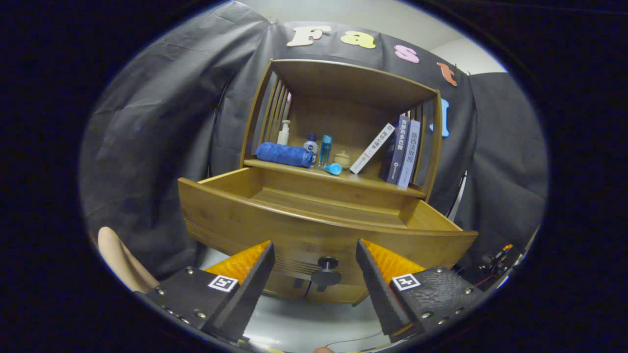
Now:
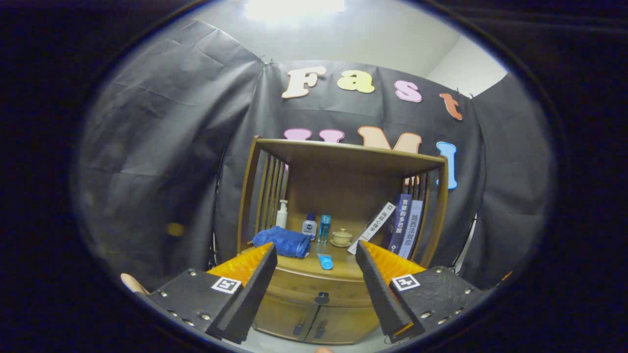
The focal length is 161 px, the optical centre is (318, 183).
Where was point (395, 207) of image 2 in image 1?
[395, 128]
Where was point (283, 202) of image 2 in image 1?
[286, 122]
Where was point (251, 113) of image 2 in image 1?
[255, 57]
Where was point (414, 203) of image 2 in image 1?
[412, 123]
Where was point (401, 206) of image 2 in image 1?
[400, 125]
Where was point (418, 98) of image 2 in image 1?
[415, 60]
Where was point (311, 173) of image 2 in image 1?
[313, 103]
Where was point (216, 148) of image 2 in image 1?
[218, 86]
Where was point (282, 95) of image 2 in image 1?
[287, 44]
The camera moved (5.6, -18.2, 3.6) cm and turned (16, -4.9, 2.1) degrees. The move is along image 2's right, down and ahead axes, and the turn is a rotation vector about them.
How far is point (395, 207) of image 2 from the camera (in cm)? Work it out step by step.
Same point in image 1: (395, 128)
Lens distortion: too large to triangulate
Depth by eye ~ 48.1 cm
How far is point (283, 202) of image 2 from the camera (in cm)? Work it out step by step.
Same point in image 1: (286, 122)
Lens distortion: too large to triangulate
Depth by eye ~ 63.1 cm
